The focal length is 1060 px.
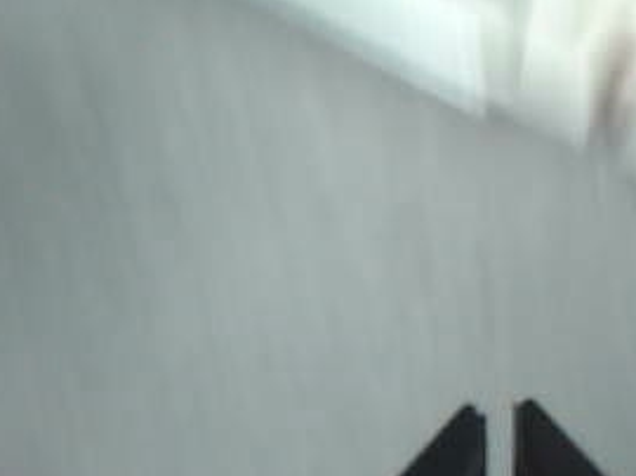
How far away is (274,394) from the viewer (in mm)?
298

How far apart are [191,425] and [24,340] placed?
0.051 m

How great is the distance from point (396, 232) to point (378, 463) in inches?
2.60

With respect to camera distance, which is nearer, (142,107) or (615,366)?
(615,366)

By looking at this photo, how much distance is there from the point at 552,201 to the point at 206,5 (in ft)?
0.404

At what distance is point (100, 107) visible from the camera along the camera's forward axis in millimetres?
327

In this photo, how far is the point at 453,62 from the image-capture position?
0.328 m

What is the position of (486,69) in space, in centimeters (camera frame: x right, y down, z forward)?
(5.2, -5.3, 32.7)

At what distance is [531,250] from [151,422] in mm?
115

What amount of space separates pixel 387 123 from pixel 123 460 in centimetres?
11.9

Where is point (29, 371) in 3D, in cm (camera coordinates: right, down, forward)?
(-7.5, 3.5, 30.2)

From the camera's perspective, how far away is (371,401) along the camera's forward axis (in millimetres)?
296

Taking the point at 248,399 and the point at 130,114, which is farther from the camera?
the point at 130,114

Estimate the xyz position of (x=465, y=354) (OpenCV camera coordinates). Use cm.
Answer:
(4.1, 3.3, 29.9)

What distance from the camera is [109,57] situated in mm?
332

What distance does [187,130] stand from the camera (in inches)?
12.74

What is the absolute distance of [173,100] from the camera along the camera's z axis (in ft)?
1.072

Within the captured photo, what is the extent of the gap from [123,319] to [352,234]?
2.61 inches

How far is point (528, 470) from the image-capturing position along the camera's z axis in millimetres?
101

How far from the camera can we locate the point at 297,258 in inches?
12.20
